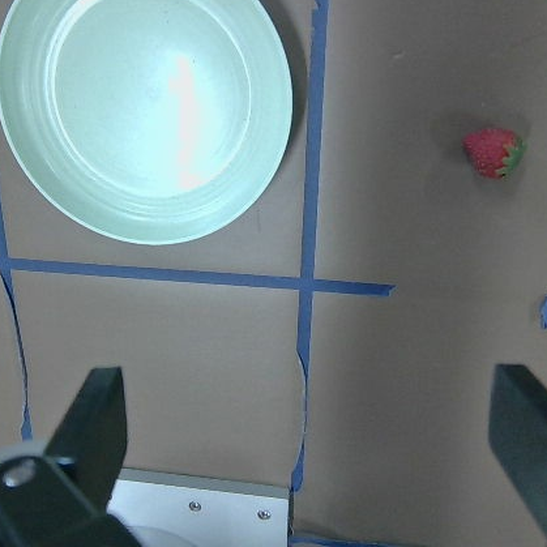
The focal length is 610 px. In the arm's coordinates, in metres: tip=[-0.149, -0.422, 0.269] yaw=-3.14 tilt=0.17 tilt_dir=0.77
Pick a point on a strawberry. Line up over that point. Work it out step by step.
Strawberry: pixel (494, 149)
Where the gripper would land: (337, 161)
Gap right in the picture ~ 0.095 m
Gap up in the picture ~ 0.014 m
Picture right, in the arm's axes = (cos(yaw), sin(yaw)) = (cos(-3.14), sin(-3.14)) = (-1.000, -0.002)
Picture up, in the arm's axes = (-sin(yaw), cos(yaw)) = (0.002, -1.000)
Move = gap right * picture right + gap up * picture up = 0.095 * (-1.000, -0.002) + 0.014 * (0.002, -1.000) = (-0.095, -0.014) m
Goal = tip + move = (-0.149, -0.422) + (-0.095, -0.014) = (-0.244, -0.436) m
Distance to move = sqrt((-0.095)**2 + (-0.014)**2) = 0.096 m
Lined up before moving (within 0.02 m)? 0.096 >= 0.02, so no
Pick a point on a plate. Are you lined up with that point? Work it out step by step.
Plate: pixel (142, 76)
Where the gripper would land: (337, 161)
Gap right in the picture ~ -0.128 m
Gap up in the picture ~ 0.057 m
Picture right, in the arm's axes = (cos(yaw), sin(yaw)) = (cos(-3.14), sin(-3.14)) = (-1.000, -0.002)
Picture up, in the arm's axes = (-sin(yaw), cos(yaw)) = (0.002, -1.000)
Move = gap right * picture right + gap up * picture up = -0.128 * (-1.000, -0.002) + 0.057 * (0.002, -1.000) = (0.128, -0.057) m
Goal = tip + move = (-0.149, -0.422) + (0.128, -0.057) = (-0.021, -0.479) m
Distance to move = sqrt(0.128**2 + (-0.057)**2) = 0.140 m
Lined up (within 0.02 m)? 0.140 >= 0.02, so no
